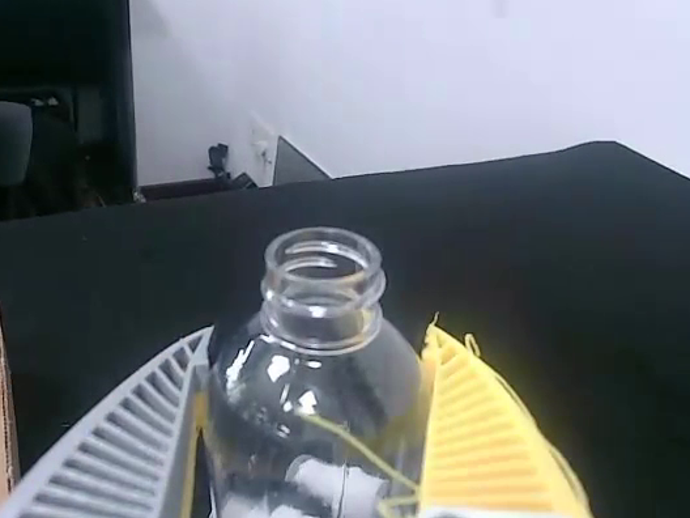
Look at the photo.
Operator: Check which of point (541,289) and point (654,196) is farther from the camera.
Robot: point (654,196)
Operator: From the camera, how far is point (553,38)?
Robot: 80.2 centimeters
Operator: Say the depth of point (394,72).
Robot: 104.6 centimeters
